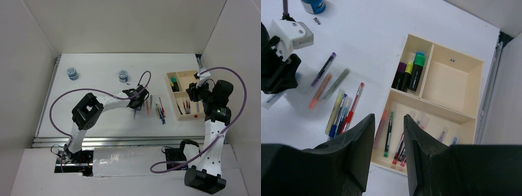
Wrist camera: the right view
Tell me the sideways distance I'd have to cover to line up with the yellow pen at (335, 112).
Answer:
I need to move sideways to line up with the yellow pen at (335, 112), and the move is 5.7 inches left.
tool tip to the red pen at (354, 106), distance please
Answer:
The red pen at (354, 106) sits 11.2 inches from the gripper's fingertips.
How far off is the pale wooden tray at (452, 81) from the hand's fingertips?
Answer:
Measured from the fingertips, the pale wooden tray at (452, 81) is 15.2 inches away.
How far do I need to slide sideways to line up with the blue-tipped pen at (340, 120)?
Answer:
Relative to the jaws, the side-to-side position of the blue-tipped pen at (340, 120) is 5.1 inches left.
Is the blue-tipped pen at (340, 120) still farther away than 10 inches along the line the tool tip is pointing? Answer yes or no.
Answer:
No.
How far forward, along the gripper's axis, is the yellow pen at (335, 112) from the tips of the jaws?
Answer:
The fingertips would draw level with the yellow pen at (335, 112) after a forward move of 5.7 inches.
